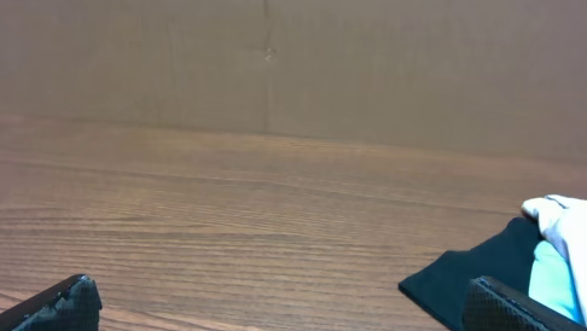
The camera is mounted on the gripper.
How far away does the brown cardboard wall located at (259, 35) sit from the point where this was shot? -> That's 56.5 centimetres.
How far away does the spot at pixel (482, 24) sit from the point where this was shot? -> That's 52.7 centimetres.
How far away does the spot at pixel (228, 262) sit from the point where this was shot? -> That's 37.3 centimetres.
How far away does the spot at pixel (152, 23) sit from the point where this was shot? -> That's 57.2 centimetres.
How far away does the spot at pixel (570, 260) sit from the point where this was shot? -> That's 32.4 centimetres.
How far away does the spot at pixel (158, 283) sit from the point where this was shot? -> That's 34.5 centimetres.
